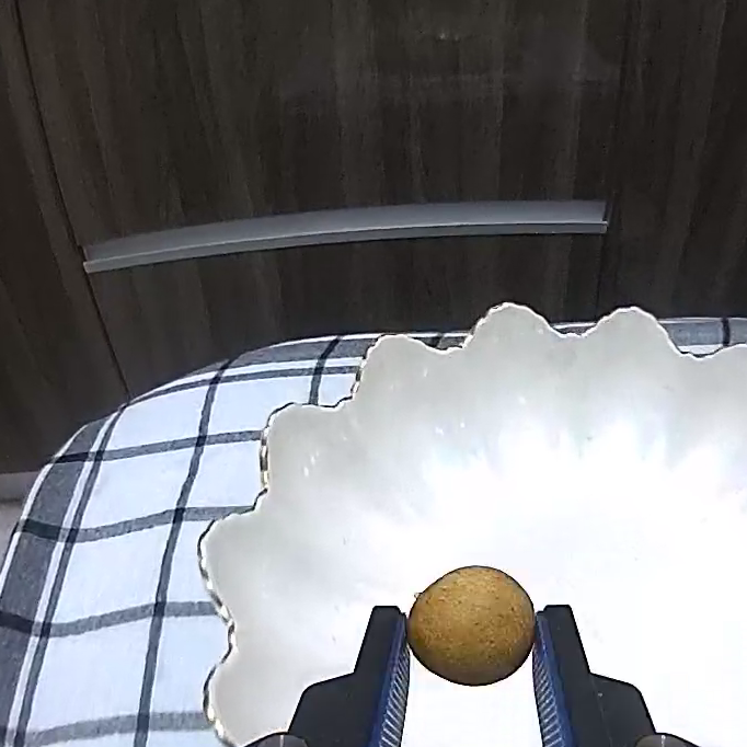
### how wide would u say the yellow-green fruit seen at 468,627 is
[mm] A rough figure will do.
The estimated width of the yellow-green fruit seen at 468,627 is 21 mm.

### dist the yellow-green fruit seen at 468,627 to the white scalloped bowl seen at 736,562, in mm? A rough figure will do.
Between the yellow-green fruit seen at 468,627 and the white scalloped bowl seen at 736,562, the distance is 215 mm.

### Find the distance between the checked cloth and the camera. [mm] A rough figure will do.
Looking through the camera, the checked cloth is about 257 mm away.

